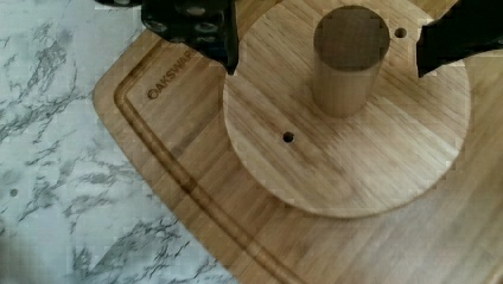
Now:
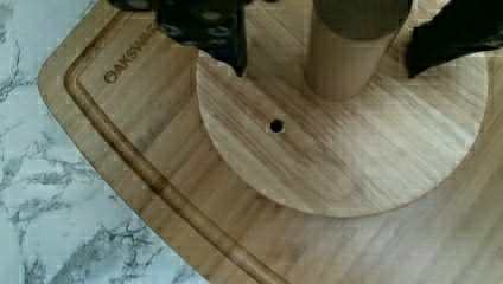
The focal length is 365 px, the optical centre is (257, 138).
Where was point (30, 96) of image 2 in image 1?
[84, 108]
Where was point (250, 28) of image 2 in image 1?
[269, 56]
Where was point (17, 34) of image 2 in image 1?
[75, 57]
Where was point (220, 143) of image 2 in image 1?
[240, 151]
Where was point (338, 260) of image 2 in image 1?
[340, 256]
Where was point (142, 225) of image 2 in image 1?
[174, 220]
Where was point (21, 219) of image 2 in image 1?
[73, 212]
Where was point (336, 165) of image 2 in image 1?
[337, 171]
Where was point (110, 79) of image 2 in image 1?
[152, 96]
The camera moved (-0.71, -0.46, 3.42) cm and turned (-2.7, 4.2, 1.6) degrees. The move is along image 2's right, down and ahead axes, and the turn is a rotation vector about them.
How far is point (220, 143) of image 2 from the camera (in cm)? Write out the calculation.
Match in image 1: (240, 151)
Lens distortion: small
Without the rotation = (240, 151) rotated by (2.7, -4.2, -1.6) degrees = (213, 135)
Shift in y = 135 - 143 = -8 px, too small to triangulate
Depth by eye ≈ 17.9 cm
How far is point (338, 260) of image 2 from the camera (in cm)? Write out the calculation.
Match in image 1: (340, 256)
Lens distortion: small
Without the rotation = (340, 256) rotated by (2.7, -4.2, -1.6) degrees = (314, 234)
Shift in y = 234 - 260 = -26 px
Pixels from centre = 234 - 138 = 96 px
Depth = (focal length * move down - pixels from centre * move ahead) / shift = (365 * (-0.46) - 96 * 3.42) / (-26) = (-167.9 - 328.32) / (-26) = -496.22 / (-26) = 19.1 cm
